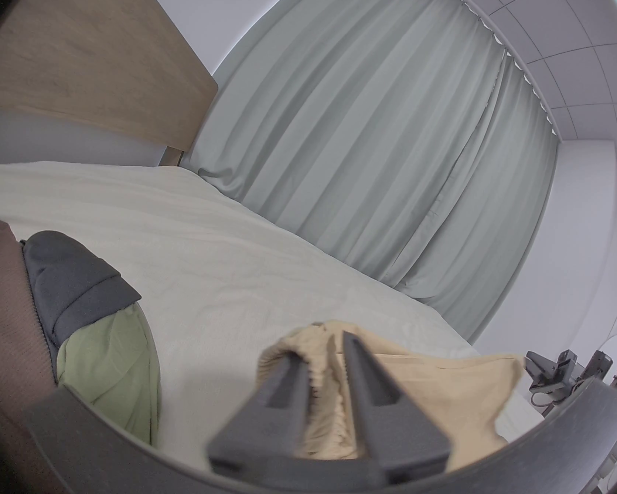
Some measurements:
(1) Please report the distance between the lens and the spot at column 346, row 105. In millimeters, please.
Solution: 852
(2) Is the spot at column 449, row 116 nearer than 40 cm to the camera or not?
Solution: no
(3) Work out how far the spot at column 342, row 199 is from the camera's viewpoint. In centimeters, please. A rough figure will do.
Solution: 102
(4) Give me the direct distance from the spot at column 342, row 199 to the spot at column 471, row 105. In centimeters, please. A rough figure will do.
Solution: 123
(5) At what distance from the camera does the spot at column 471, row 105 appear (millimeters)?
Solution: 866
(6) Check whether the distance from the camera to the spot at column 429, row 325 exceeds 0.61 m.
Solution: yes
